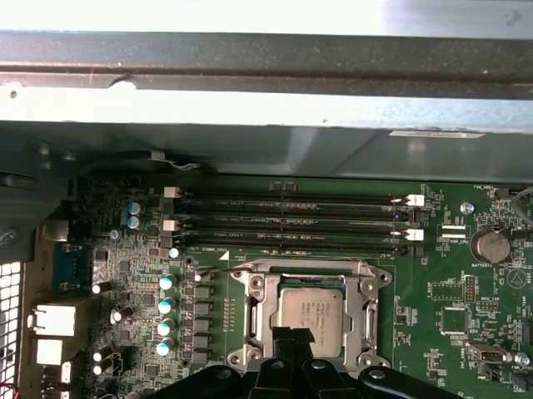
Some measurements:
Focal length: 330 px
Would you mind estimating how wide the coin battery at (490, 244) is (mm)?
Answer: about 23mm
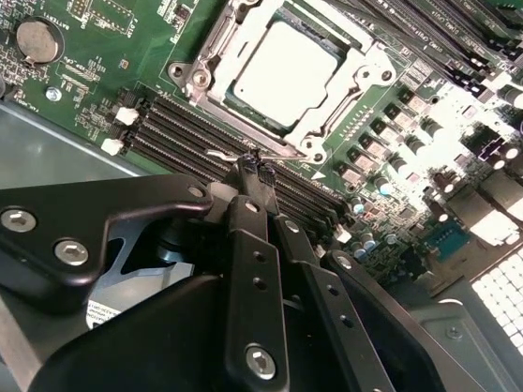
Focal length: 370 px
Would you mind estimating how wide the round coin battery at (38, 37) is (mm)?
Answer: about 23mm
